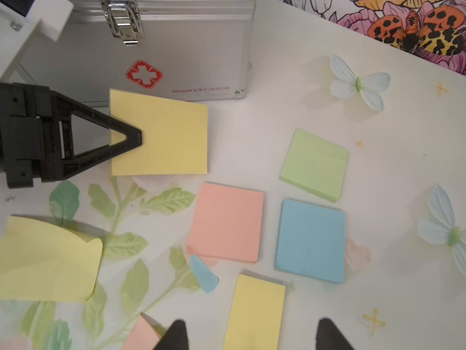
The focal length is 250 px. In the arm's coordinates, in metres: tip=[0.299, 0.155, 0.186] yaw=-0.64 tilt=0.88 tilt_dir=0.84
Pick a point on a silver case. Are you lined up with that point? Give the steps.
Silver case: pixel (171, 25)
Where the gripper would land if it went straight down: (235, 311)
Gap right in the picture ≈ -0.074 m
Gap up in the picture ≈ 0.234 m
Picture right, in the arm's axes = (cos(yaw), sin(yaw)) = (cos(-0.64), sin(-0.64)) = (0.802, -0.597)
Picture up, in the arm's axes = (-sin(yaw), cos(yaw)) = (0.597, 0.802)
Move = gap right · picture right + gap up · picture up = -0.074 · (0.802, -0.597) + 0.234 · (0.597, 0.802) = (0.080, 0.232) m
Goal = tip + move = (0.299, 0.155) + (0.080, 0.232) = (0.379, 0.387) m
Length of the move = √(0.080² + 0.232²) = 0.245 m
Lined up (within 0.02 m)? 0.245 ≥ 0.02, so no
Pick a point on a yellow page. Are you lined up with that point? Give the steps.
Yellow page: pixel (167, 135)
Where the gripper would land if it went straight down: (235, 311)
Gap right in the picture ≈ -0.082 m
Gap up in the picture ≈ 0.166 m
Picture right, in the arm's axes = (cos(yaw), sin(yaw)) = (cos(-0.64), sin(-0.64)) = (0.802, -0.597)
Picture up, in the arm's axes = (-sin(yaw), cos(yaw)) = (0.597, 0.802)
Move = gap right · picture right + gap up · picture up = -0.082 · (0.802, -0.597) + 0.166 · (0.597, 0.802) = (0.033, 0.182) m
Goal = tip + move = (0.299, 0.155) + (0.033, 0.182) = (0.332, 0.337) m
Length of the move = √(0.033² + 0.182²) = 0.185 m
Lined up (within 0.02 m)? 0.185 ≥ 0.02, so no
